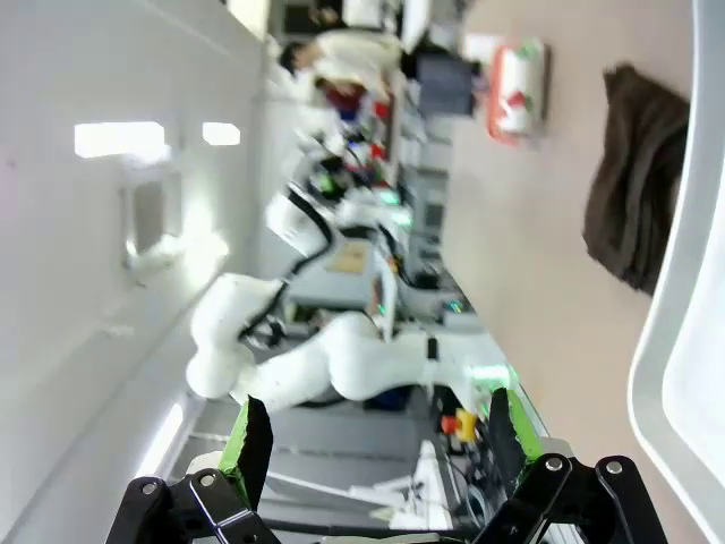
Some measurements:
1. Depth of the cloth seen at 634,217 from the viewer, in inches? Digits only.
10.7
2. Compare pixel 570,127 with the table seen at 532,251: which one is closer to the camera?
pixel 570,127
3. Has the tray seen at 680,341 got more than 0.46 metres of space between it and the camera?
No.
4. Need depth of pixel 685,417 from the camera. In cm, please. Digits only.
21.1
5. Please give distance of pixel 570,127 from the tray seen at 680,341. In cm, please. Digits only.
27.8
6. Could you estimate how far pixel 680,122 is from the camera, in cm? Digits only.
22.5
